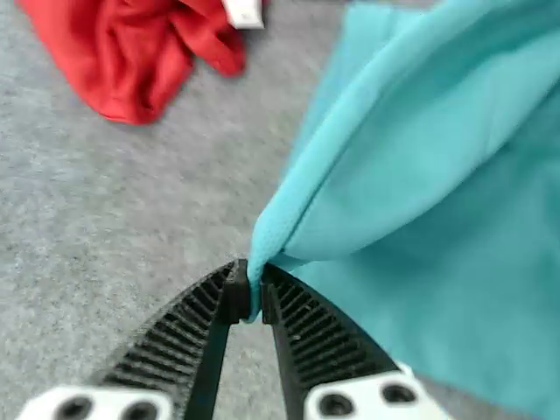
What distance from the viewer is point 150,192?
7.85 inches

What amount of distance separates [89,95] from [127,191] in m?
0.050

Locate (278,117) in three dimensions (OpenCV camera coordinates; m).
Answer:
(0.003, -0.041, 0.183)

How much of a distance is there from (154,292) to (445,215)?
138mm

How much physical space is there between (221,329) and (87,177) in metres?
0.139

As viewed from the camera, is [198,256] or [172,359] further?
[198,256]

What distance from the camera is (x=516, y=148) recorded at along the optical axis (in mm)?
147

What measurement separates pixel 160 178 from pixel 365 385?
0.149m

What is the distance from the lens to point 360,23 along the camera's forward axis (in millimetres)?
173

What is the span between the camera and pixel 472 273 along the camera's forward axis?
0.159 m

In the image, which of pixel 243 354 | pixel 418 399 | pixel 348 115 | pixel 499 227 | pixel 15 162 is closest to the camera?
pixel 418 399

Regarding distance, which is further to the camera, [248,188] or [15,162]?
[15,162]

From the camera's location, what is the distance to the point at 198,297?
0.112 meters

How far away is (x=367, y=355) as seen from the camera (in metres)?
0.088

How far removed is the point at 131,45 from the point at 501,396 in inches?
8.71

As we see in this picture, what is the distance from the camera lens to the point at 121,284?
0.203 m

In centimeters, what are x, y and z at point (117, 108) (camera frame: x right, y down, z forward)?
(-7.5, -4.9, 19.6)

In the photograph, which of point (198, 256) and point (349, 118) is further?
point (198, 256)

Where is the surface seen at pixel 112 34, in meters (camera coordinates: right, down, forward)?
(-0.077, -0.084, 0.194)

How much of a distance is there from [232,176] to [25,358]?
0.155 meters

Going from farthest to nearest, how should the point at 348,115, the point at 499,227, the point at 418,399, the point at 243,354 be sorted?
the point at 243,354
the point at 499,227
the point at 348,115
the point at 418,399

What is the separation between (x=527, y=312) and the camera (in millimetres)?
154

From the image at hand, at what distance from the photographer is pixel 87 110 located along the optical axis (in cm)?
21.0
